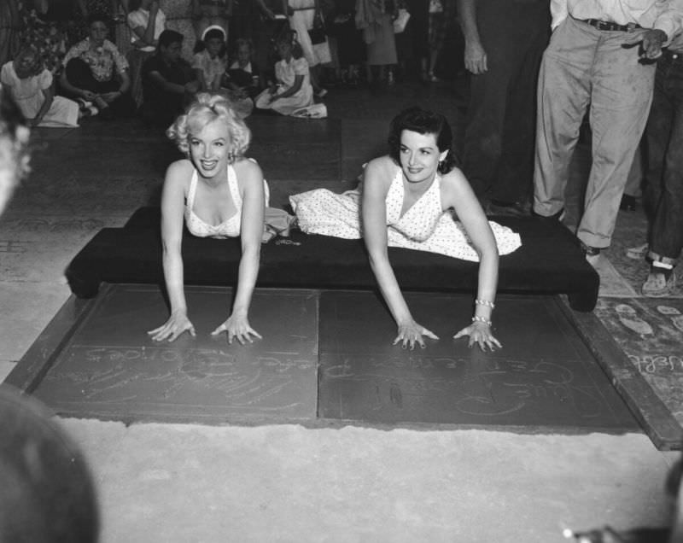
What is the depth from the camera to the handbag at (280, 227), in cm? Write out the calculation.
Edges: (267, 206), (267, 242)
Actual size across the view ≈ 18.9 cm
Size in pixels = 242 - 206 = 36 px
Focal length ≈ 840 px
Depth = focal length × actual size / size in pixels = 840 × 18.9 / 36 = 441.0 cm
